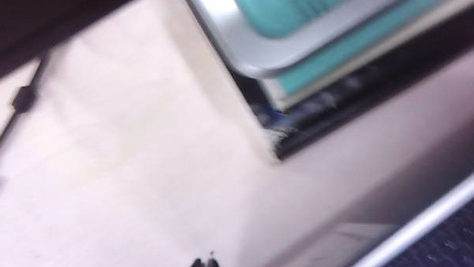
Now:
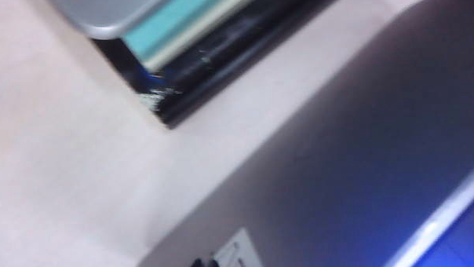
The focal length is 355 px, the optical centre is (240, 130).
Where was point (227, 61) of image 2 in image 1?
[347, 107]
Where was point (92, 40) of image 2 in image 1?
[229, 73]
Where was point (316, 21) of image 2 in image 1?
[433, 78]
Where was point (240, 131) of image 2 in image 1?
[344, 175]
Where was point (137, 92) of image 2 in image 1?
[263, 127]
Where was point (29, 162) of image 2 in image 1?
[144, 175]
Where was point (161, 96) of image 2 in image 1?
[284, 134]
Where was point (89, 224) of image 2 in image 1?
[188, 243]
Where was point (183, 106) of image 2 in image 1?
[297, 144]
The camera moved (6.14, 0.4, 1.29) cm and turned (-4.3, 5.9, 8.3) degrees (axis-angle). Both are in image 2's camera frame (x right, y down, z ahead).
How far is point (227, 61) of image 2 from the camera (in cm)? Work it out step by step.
Same point in image 1: (347, 107)
Lens distortion: small
Corrected for the turn = (347, 107) rotated by (4.3, -5.9, -8.3) degrees = (303, 69)
Disparity in x = 303 − 227 = 76 px
Pixels from centre = 303 − 240 = 63 px
Depth = (focal length × move right − pixels from centre × move ahead) ÷ disparity = (355 × 6.14 − 63 × 1.29) ÷ 76 = (2179.7 − 81.27) ÷ 76 = 2098.43 ÷ 76 = 27.6 cm
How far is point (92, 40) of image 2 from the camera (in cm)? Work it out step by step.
Same point in image 1: (229, 73)
Lens distortion: small
Corrected for the turn = (229, 73) rotated by (4.3, -5.9, -8.3) degrees = (182, 50)
Disparity in x = 182 − 92 = 90 px
Pixels from centre = 182 − 240 = -58 px
Depth = (focal length × move right − pixels from centre × move ahead) ÷ disparity = (355 × 6.14 − (-58) × 1.29) ÷ 90 = (2179.7 − (-74.82)) ÷ 90 = 2254.52 ÷ 90 = 25.1 cm
